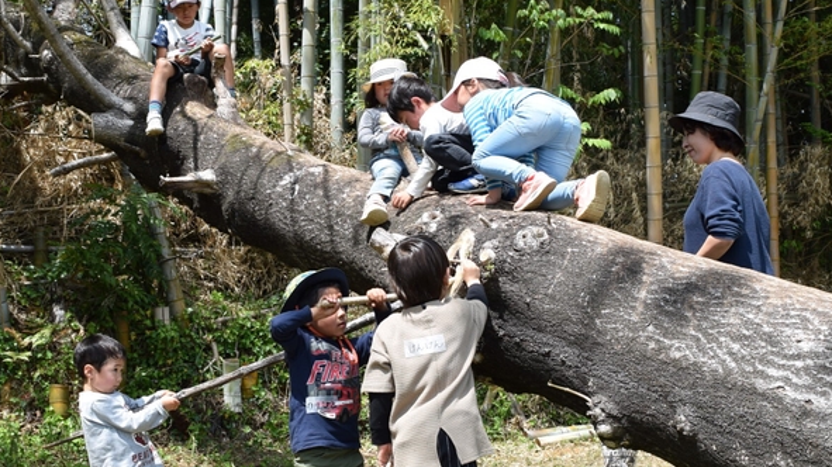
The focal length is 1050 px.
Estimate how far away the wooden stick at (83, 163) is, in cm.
607.0
